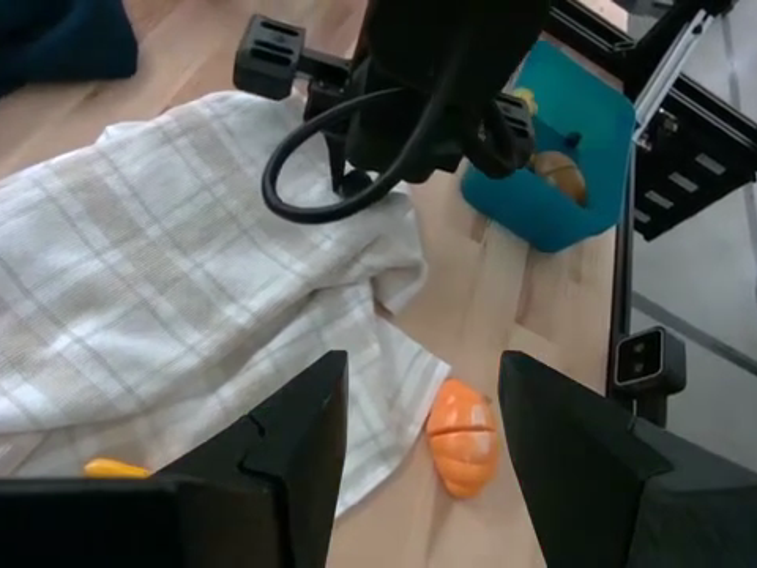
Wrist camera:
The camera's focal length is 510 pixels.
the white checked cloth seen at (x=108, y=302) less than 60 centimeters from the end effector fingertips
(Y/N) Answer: Y
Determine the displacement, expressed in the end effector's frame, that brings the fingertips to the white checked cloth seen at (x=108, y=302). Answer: left: 16.0 centimeters, then down: 4.5 centimeters, then forward: 15.7 centimeters
